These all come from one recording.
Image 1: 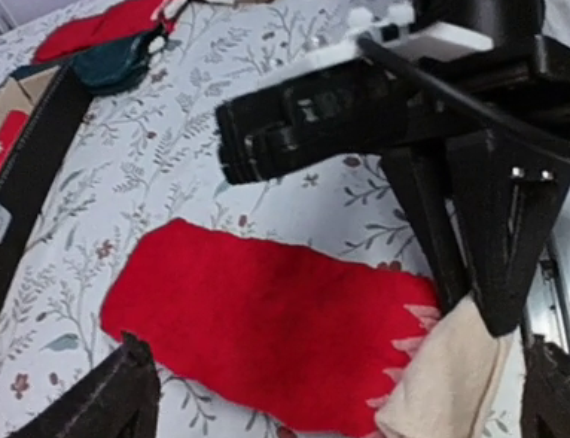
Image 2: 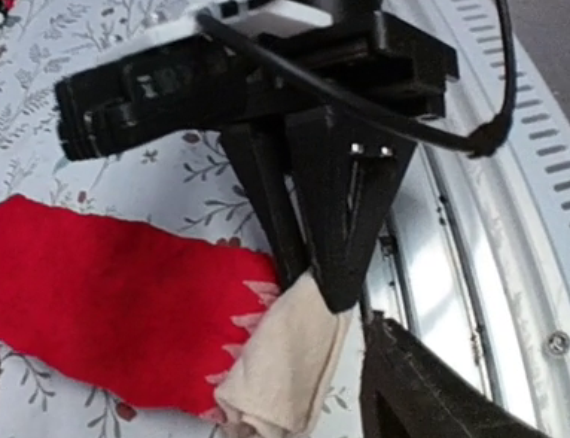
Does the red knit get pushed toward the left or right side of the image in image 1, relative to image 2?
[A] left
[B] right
B
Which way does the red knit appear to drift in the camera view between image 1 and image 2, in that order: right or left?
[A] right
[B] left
B
